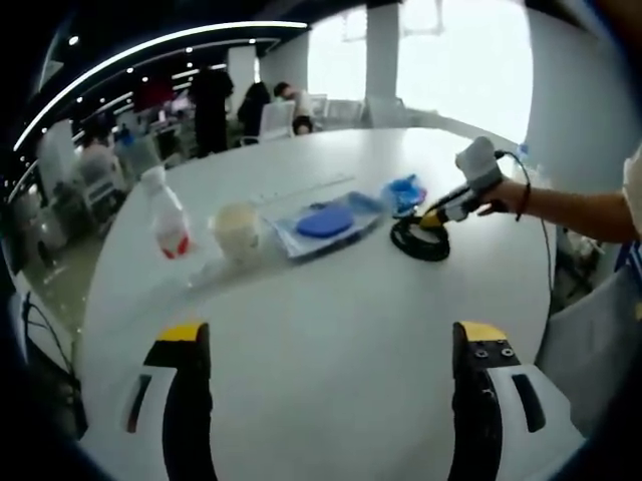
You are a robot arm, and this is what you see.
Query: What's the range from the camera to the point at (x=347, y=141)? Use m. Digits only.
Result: 0.920
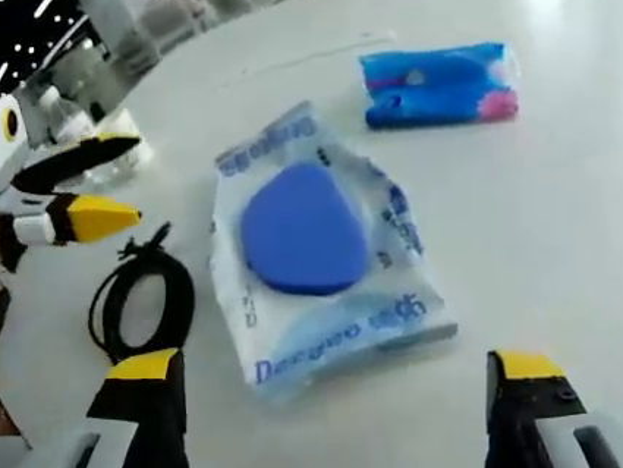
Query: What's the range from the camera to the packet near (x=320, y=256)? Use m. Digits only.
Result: 0.176
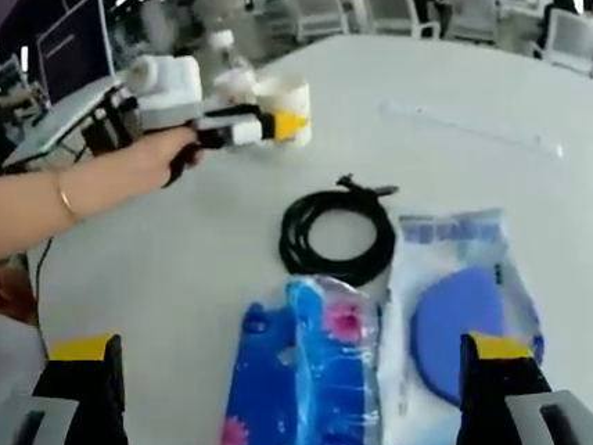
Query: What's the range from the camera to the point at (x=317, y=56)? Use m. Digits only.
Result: 0.756
